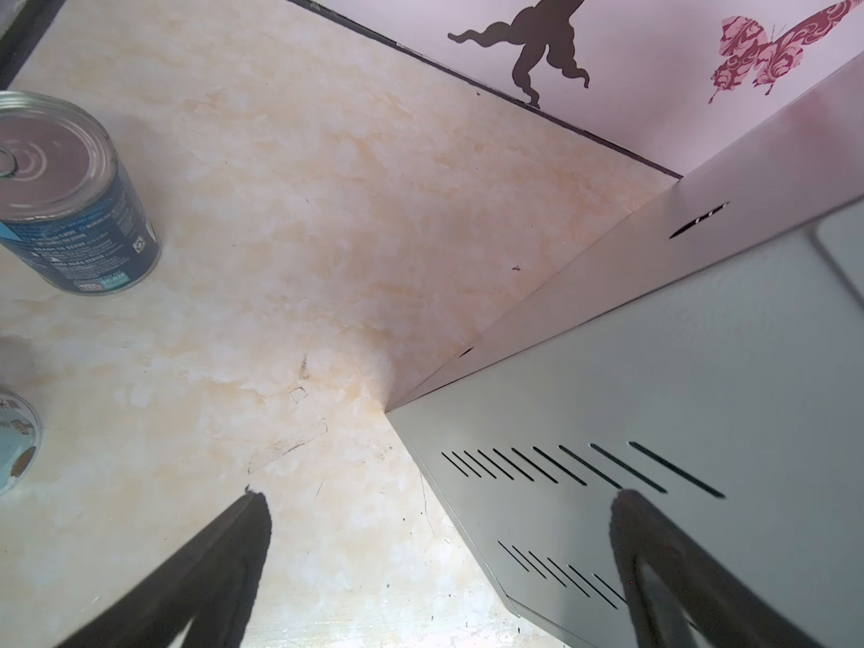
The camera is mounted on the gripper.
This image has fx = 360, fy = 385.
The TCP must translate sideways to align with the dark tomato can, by 248 mm left.
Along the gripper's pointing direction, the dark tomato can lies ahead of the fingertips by 172 mm.
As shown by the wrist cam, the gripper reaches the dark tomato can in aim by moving up.
